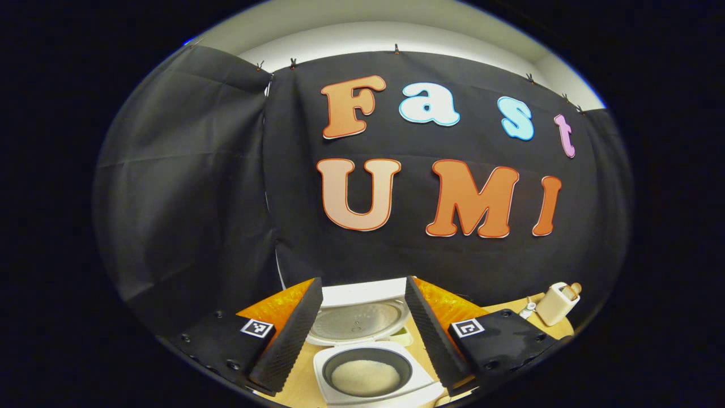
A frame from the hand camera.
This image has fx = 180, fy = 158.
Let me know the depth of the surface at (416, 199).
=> Approx. 64 cm.
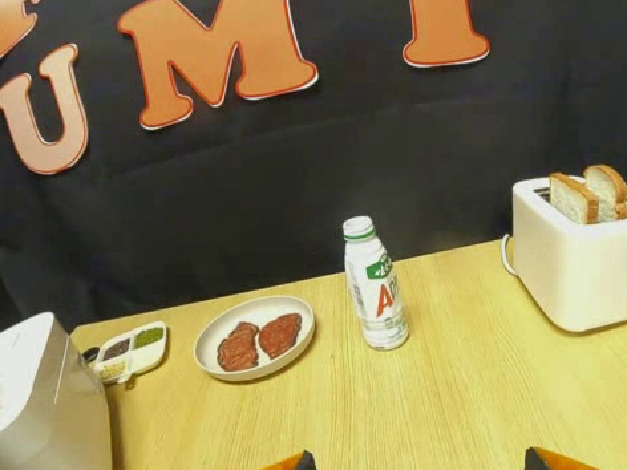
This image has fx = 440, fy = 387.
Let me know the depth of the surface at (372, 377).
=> Approx. 50 cm.
